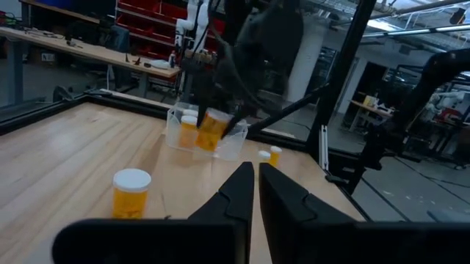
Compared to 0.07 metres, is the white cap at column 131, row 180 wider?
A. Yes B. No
B.

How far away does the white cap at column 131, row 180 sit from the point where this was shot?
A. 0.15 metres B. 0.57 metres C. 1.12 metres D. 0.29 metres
D.

